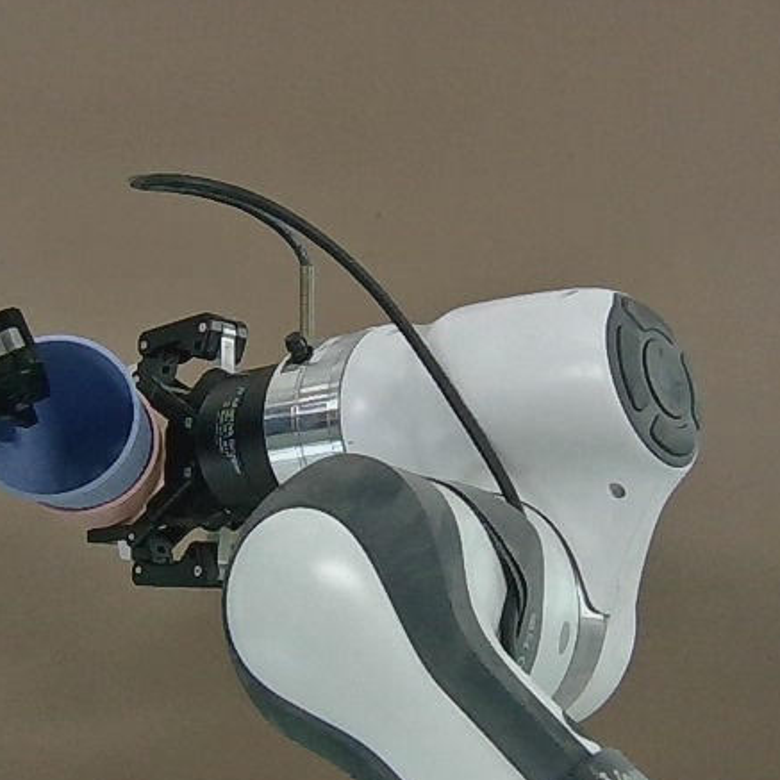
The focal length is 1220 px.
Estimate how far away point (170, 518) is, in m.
0.64
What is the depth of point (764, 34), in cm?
89.3
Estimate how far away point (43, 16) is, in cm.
89.2
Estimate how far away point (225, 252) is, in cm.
87.8
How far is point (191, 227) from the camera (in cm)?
88.0
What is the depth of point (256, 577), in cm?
41.1
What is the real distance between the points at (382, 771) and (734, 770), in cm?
52.6
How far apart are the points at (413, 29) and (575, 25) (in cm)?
11.9
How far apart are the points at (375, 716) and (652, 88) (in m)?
0.65
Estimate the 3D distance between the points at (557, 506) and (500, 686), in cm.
11.4
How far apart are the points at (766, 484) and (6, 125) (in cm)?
60.2
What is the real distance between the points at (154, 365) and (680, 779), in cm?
46.0
